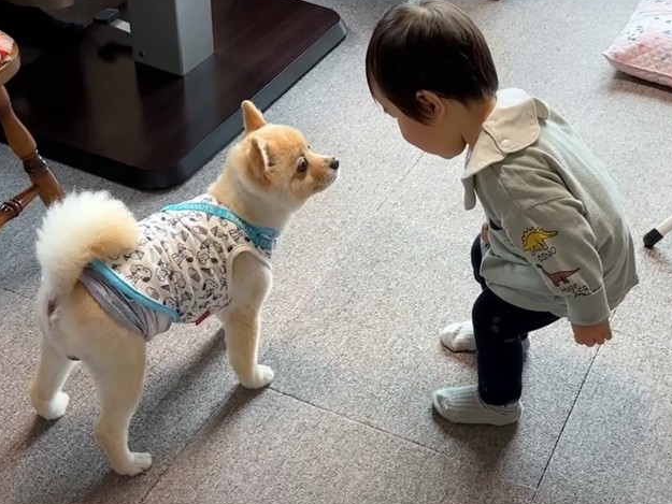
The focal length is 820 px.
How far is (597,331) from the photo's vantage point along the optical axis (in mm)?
1182

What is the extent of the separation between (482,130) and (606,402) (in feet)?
2.16

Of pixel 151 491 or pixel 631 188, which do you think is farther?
pixel 631 188

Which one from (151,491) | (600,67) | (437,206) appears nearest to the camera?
(151,491)

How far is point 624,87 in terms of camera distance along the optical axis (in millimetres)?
2338

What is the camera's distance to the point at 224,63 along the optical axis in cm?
231

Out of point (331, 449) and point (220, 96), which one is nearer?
point (331, 449)

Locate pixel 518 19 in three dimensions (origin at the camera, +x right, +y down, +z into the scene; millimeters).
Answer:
(585, -743, 2623)

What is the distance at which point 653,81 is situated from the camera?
92.2 inches

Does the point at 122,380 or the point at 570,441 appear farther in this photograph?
the point at 570,441

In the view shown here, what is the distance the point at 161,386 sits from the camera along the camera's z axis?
150cm

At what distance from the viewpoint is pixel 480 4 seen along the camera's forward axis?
270 cm

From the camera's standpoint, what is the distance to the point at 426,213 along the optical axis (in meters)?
1.91

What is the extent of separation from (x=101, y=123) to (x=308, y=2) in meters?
0.87

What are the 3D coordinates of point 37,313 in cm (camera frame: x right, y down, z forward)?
(-45, 9, 124)

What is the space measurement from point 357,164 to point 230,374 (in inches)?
28.6

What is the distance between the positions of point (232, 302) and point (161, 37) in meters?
1.11

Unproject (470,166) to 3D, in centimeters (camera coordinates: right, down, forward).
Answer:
(18, -12, 112)

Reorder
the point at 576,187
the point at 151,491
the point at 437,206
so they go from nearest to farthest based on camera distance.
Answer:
the point at 576,187, the point at 151,491, the point at 437,206

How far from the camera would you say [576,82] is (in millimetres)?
2353

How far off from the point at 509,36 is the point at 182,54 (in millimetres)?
1017

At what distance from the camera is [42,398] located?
1.39 meters

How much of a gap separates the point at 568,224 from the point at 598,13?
1846 millimetres
